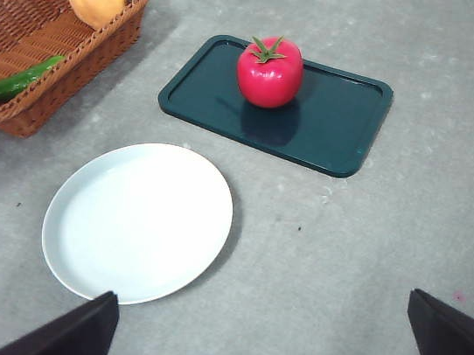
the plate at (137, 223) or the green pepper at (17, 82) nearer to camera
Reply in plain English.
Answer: Of the two, the plate at (137, 223) and the green pepper at (17, 82), the one nearest the camera is the plate.
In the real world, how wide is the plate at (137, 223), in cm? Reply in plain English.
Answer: The span of the plate at (137, 223) from edge to edge is 18.3 centimeters.
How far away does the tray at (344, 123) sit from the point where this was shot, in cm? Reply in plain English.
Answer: From where the picture was taken, the tray at (344, 123) is about 47.4 centimeters away.
